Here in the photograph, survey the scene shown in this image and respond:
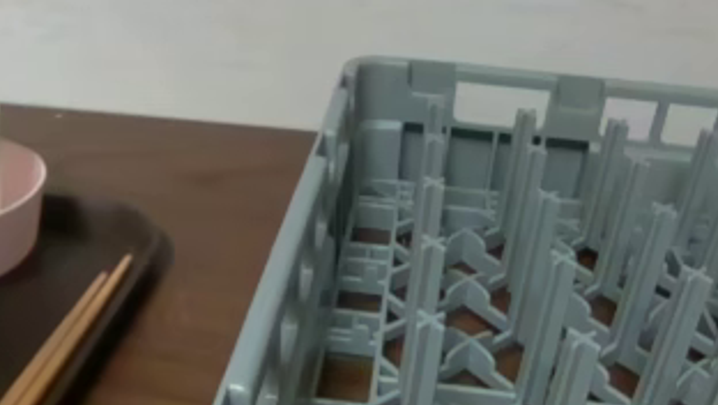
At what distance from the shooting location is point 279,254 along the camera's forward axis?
26.6cm

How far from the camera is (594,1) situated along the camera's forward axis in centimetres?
55.9

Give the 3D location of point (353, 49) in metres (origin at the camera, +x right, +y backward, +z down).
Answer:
(-0.004, -0.592, -0.119)

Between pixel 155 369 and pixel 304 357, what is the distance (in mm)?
90

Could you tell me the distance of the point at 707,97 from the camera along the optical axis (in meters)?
0.47

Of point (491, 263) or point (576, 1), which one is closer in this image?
point (491, 263)

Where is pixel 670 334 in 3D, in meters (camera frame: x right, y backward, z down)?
(0.134, -0.318, 0.057)

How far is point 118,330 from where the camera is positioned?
0.37 m

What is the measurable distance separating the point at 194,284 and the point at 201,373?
0.08 m

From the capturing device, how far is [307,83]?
60.8 cm

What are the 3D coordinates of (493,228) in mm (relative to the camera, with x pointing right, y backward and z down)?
(86, -476, 17)

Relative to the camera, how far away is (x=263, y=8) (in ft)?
1.91

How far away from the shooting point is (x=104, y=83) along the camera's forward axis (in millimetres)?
622

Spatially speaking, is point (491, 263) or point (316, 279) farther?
point (491, 263)

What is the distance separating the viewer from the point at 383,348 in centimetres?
36.7

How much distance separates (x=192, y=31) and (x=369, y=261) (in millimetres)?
274

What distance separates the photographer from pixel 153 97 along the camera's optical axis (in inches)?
24.60

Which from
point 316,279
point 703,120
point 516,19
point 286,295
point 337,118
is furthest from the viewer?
point 516,19

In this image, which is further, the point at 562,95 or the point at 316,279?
the point at 562,95

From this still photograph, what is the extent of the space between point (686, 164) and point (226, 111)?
35.5cm

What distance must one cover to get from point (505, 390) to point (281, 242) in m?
0.14

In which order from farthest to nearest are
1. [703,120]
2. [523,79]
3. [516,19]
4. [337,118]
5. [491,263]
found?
1. [516,19]
2. [703,120]
3. [523,79]
4. [491,263]
5. [337,118]

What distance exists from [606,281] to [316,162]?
201mm
